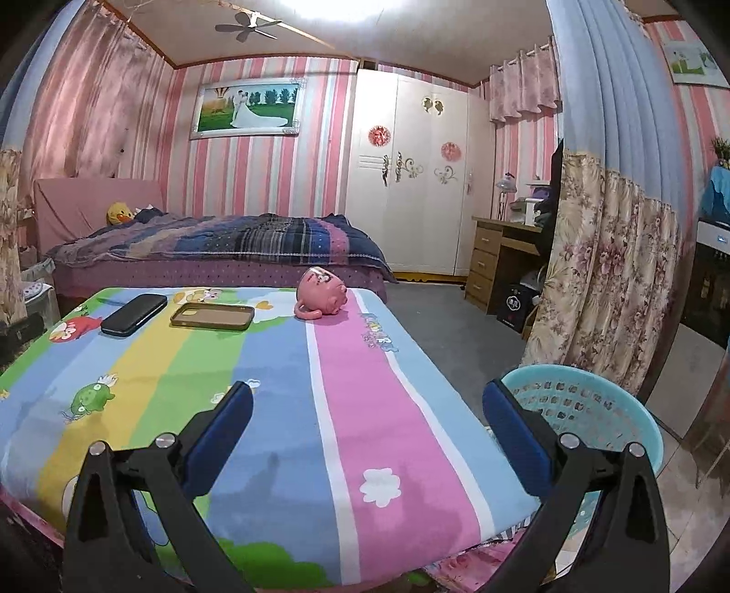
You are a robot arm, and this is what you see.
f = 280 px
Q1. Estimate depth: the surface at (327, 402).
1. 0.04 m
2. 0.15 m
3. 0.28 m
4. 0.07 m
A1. 3

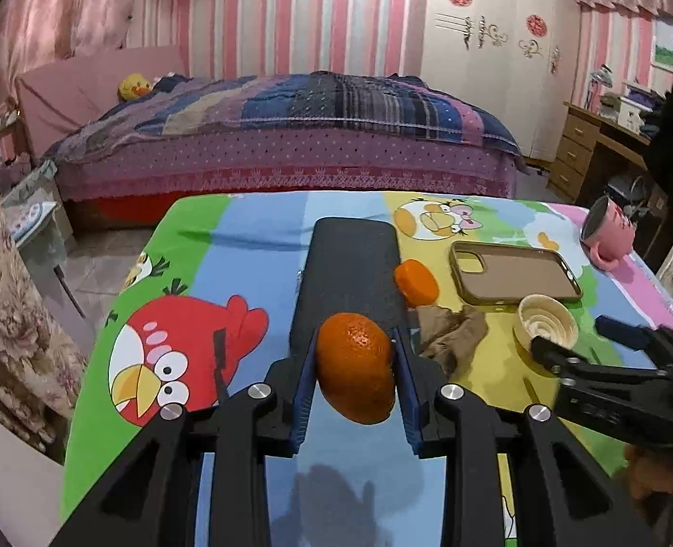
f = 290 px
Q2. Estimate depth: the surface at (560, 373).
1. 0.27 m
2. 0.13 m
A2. 2

